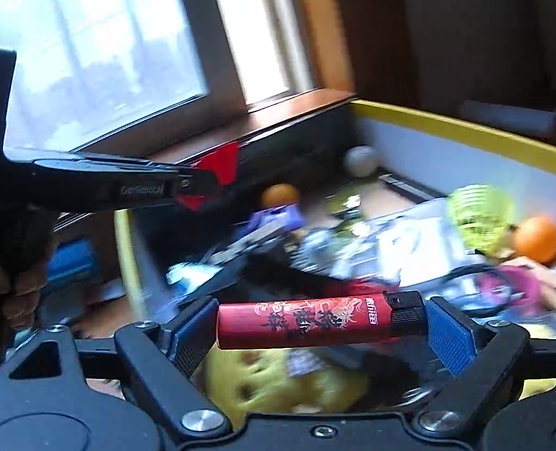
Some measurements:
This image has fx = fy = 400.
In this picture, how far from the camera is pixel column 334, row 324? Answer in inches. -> 5.3
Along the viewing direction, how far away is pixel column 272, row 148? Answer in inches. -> 19.2
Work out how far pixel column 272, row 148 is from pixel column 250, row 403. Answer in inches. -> 13.7
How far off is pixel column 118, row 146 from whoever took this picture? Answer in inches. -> 20.9
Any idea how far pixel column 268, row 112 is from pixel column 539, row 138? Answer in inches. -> 15.3
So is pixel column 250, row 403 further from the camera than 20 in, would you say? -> no
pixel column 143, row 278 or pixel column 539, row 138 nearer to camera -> pixel column 143, row 278
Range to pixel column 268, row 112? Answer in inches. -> 21.7
